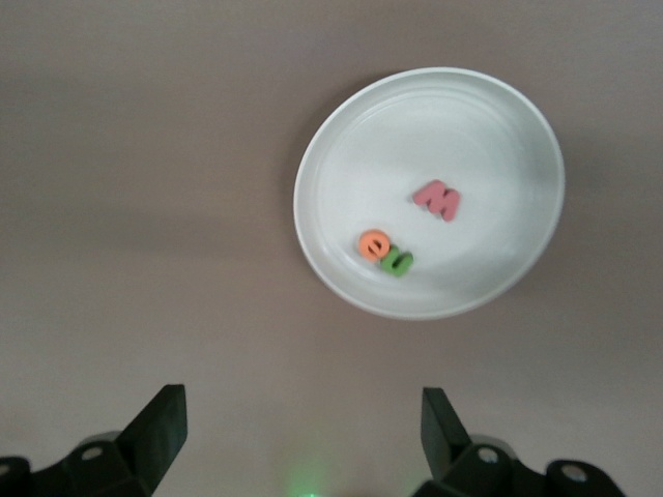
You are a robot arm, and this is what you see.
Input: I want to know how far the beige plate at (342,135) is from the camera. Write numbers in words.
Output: two hundred eighty-nine millimetres
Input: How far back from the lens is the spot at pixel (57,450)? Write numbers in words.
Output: four hundred eighty-eight millimetres
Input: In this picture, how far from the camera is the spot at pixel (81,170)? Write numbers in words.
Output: three hundred nineteen millimetres
